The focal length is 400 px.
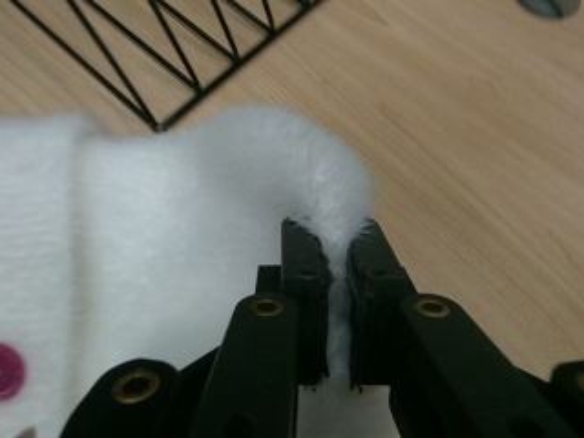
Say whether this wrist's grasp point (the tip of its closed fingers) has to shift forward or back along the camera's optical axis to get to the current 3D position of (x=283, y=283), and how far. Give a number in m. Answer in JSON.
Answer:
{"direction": "back", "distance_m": 0.033}

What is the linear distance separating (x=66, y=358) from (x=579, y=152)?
28.2 centimetres

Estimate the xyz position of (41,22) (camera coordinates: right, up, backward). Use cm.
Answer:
(-15.0, 11.8, -23.6)

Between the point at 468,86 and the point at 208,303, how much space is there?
0.644ft

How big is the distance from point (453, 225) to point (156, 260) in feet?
0.489

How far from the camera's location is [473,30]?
254 millimetres

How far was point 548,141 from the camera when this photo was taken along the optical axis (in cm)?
22.8

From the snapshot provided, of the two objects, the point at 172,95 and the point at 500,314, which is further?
the point at 172,95

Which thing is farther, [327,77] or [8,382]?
[327,77]

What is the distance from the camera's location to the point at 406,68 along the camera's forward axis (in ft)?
0.789

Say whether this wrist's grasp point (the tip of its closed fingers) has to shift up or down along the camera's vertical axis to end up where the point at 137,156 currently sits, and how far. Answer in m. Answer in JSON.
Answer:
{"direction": "up", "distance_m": 0.036}

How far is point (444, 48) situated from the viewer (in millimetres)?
247

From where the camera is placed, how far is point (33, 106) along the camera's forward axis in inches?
8.64

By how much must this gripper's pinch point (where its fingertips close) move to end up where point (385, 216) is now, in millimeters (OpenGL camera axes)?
(40, 8, -95)

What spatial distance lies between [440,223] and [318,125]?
85mm

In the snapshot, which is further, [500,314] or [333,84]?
[333,84]

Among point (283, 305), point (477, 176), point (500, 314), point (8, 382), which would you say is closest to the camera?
point (283, 305)

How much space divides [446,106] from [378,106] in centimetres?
4.0

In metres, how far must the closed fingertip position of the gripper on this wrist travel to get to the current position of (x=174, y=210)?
0.090

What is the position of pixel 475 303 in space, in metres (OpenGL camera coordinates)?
(0.090, -0.042, -0.195)

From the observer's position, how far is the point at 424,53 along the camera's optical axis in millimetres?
245

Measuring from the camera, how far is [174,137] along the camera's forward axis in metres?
0.193

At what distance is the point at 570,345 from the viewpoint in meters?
0.190

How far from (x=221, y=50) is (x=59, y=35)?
97mm

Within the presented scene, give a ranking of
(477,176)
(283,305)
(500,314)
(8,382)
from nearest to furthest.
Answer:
(283,305)
(8,382)
(500,314)
(477,176)

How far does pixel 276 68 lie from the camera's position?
0.773 feet

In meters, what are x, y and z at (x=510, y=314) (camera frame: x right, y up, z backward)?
(0.107, -0.047, -0.194)
